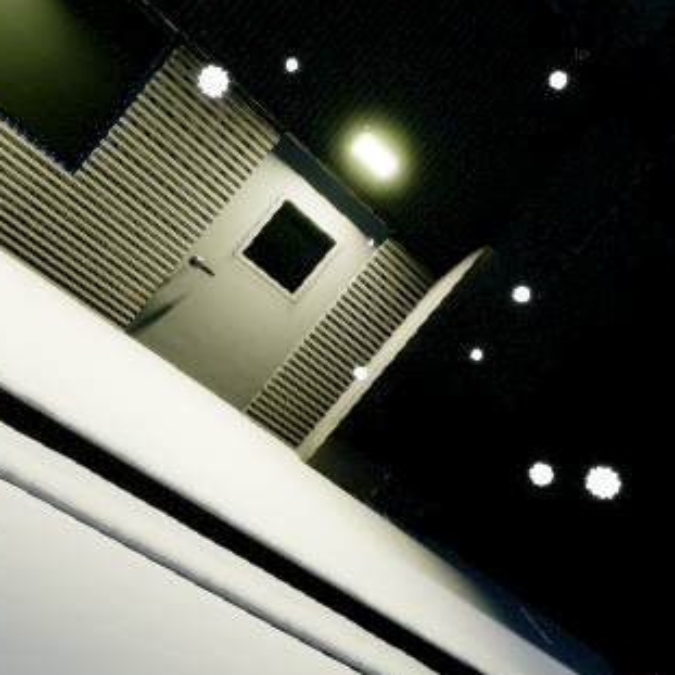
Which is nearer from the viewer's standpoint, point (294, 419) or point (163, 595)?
point (163, 595)

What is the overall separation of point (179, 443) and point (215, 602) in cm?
126

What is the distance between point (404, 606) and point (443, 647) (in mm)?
398

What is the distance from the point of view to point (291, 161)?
637cm

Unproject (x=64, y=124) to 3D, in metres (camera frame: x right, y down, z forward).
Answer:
(-2.34, -1.82, 5.63)

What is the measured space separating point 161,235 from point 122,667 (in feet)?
13.1

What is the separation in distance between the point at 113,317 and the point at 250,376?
1.50 metres

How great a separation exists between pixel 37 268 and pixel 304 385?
2.84 metres

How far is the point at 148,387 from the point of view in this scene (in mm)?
5506

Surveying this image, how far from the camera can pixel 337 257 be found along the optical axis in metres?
6.86

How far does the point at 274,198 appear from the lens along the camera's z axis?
6429mm

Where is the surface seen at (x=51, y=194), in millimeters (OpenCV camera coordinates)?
(-2454, -1236, 5670)

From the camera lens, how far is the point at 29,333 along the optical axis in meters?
4.54

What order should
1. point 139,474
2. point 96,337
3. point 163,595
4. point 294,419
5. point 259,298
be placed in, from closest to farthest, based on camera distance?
1. point 163,595
2. point 139,474
3. point 96,337
4. point 259,298
5. point 294,419

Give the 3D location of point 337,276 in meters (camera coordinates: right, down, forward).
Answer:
(-0.03, -0.63, 6.93)

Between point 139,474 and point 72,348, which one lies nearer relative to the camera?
point 139,474

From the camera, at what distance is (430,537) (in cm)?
883

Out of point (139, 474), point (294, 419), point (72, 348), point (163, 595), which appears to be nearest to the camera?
point (163, 595)

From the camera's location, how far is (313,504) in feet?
20.2

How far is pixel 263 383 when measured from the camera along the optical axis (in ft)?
23.1

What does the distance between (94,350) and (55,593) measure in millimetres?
2578

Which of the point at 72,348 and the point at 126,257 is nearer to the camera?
the point at 72,348

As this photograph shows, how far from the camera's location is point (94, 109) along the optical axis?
5675 mm
